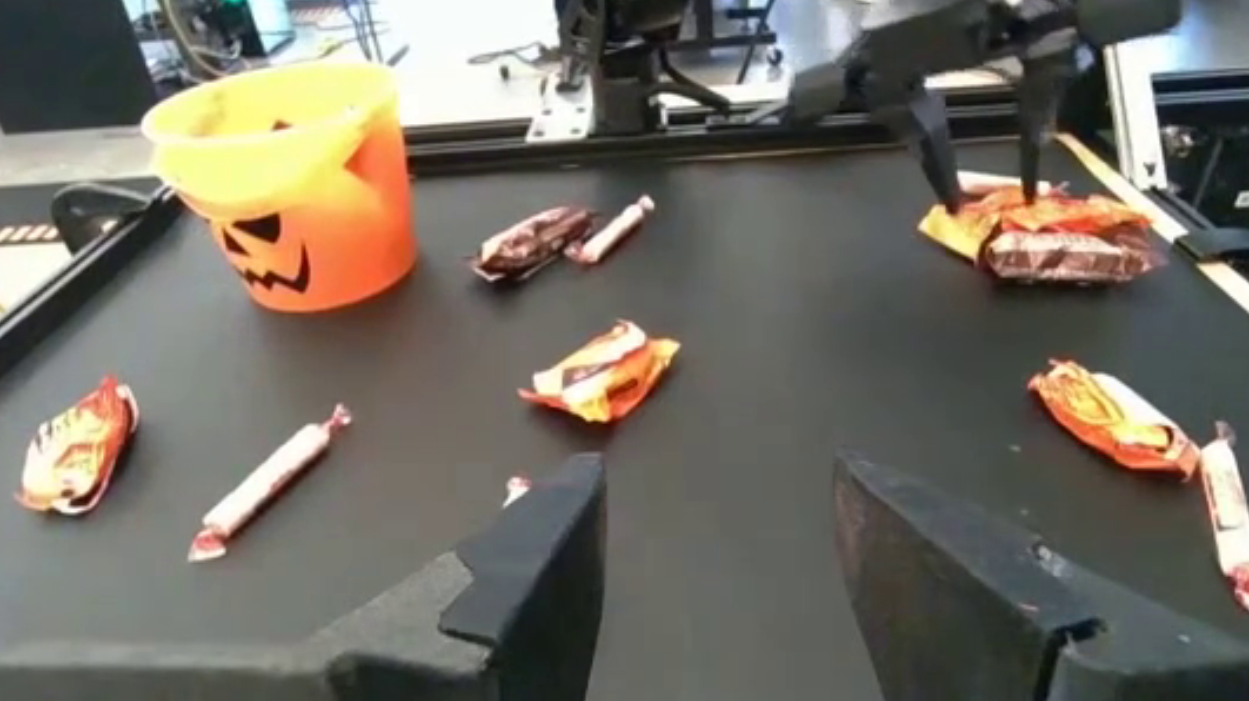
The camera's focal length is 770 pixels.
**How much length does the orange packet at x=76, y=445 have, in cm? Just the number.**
7.6

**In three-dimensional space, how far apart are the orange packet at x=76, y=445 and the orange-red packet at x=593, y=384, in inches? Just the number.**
9.6

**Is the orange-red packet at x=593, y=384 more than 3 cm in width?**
Yes

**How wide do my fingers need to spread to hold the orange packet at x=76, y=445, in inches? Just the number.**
1.6

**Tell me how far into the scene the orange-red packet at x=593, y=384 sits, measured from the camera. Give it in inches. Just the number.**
14.2

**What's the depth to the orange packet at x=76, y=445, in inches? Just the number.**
13.9

